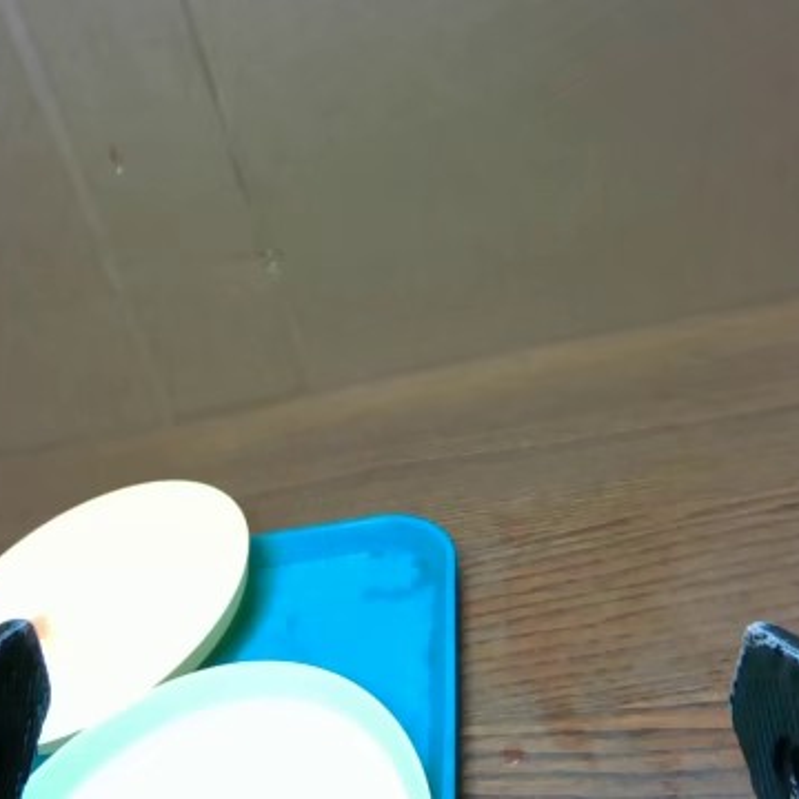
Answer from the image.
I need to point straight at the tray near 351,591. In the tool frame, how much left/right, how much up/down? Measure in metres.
left 0.020 m and down 0.186 m
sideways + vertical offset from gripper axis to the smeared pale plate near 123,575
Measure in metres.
left 0.164 m and down 0.213 m
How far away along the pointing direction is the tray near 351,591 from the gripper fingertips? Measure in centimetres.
roughly 23.9 cm
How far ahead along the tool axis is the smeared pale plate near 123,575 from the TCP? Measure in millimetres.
roughly 284 mm
